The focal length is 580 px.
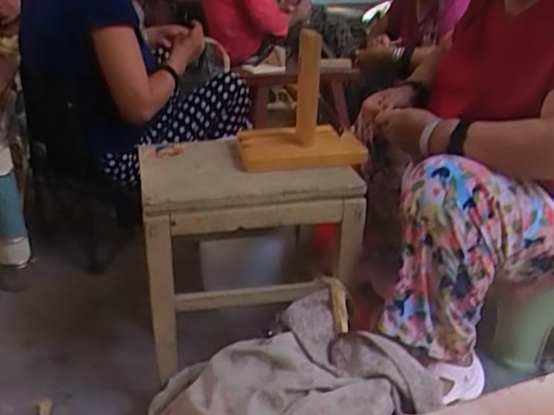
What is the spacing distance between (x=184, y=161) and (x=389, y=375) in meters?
0.52

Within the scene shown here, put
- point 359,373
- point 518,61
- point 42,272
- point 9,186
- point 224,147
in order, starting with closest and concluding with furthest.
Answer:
point 359,373 < point 518,61 < point 224,147 < point 9,186 < point 42,272

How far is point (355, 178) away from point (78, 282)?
0.84m

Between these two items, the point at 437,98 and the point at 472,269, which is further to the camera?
the point at 437,98

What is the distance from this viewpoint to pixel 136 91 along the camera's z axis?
4.769 feet

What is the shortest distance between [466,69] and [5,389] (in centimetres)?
112.7

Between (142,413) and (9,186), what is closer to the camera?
(142,413)

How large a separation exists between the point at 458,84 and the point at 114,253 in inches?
44.96

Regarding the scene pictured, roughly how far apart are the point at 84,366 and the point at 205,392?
41.6cm

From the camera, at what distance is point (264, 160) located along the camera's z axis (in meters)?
1.04

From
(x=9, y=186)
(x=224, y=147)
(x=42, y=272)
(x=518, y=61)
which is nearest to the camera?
(x=518, y=61)

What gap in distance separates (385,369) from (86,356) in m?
0.68

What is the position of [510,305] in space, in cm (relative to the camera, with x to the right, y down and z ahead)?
(52.2, 21.9, 129.6)

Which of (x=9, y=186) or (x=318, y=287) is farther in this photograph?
(x=9, y=186)

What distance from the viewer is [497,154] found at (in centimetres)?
99.5

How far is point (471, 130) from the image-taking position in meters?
1.00

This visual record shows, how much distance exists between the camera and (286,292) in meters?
1.04

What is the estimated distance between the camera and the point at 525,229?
987 mm

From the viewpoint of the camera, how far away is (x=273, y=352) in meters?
0.92

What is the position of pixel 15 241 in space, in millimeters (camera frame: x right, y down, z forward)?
(-643, 83, 1429)

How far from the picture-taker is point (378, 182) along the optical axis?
1418 millimetres

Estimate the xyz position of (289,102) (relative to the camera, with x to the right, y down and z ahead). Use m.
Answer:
(0.058, -0.511, 2.816)

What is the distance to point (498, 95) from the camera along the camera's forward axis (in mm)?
1029
